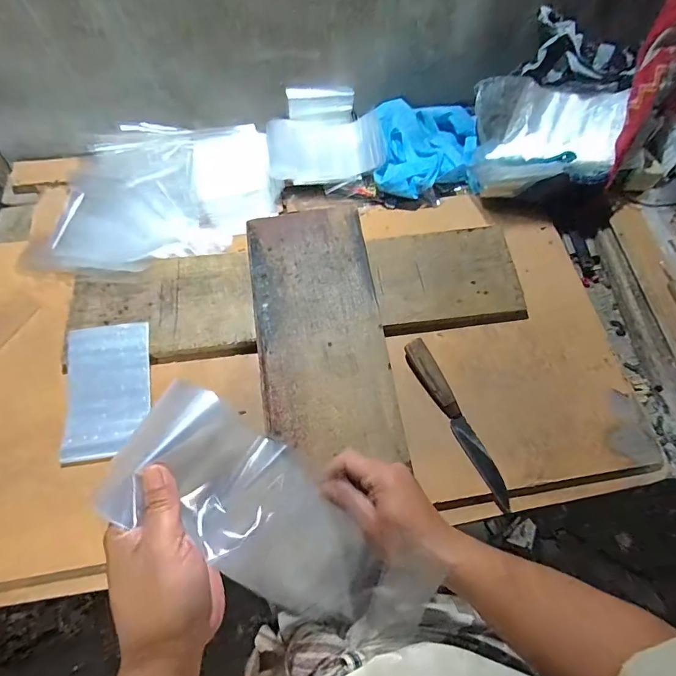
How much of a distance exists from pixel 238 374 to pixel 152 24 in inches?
20.26

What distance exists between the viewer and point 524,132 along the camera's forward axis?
70.6 cm

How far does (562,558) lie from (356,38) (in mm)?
1467

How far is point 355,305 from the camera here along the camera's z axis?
1.933 feet

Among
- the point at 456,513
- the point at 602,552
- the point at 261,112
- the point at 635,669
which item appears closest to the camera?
the point at 635,669

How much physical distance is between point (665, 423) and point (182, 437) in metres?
0.676

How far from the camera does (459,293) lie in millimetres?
629

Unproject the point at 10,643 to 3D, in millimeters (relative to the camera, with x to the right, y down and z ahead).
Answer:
(-1016, 946, 1239)

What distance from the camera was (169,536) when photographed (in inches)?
10.55

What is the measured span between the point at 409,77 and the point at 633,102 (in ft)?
1.165

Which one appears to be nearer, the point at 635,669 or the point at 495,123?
the point at 635,669

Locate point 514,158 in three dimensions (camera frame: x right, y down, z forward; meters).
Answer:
(0.310, -0.316, 0.704)

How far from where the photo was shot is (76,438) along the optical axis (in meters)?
0.545

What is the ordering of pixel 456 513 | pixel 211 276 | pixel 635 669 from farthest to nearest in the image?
1. pixel 211 276
2. pixel 456 513
3. pixel 635 669

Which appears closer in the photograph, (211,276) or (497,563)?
(497,563)

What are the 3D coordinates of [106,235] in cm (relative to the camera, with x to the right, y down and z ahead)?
(-37.8, -16.7, 65.3)

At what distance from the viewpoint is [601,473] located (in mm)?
548

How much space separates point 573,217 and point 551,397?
0.342 meters

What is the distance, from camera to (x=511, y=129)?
694mm

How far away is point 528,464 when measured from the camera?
556 mm

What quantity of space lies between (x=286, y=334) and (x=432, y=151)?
0.455m

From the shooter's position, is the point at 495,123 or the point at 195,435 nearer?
the point at 195,435

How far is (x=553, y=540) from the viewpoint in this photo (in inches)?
49.30
